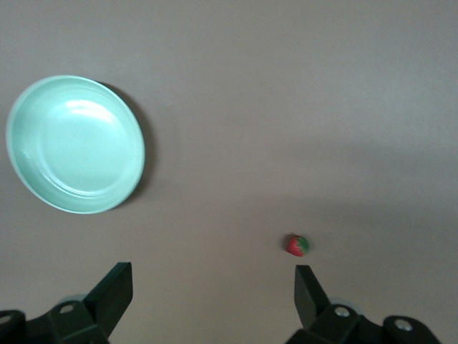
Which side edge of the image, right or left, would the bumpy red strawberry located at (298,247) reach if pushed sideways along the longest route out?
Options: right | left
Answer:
left
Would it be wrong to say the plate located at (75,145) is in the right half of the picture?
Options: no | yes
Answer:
yes
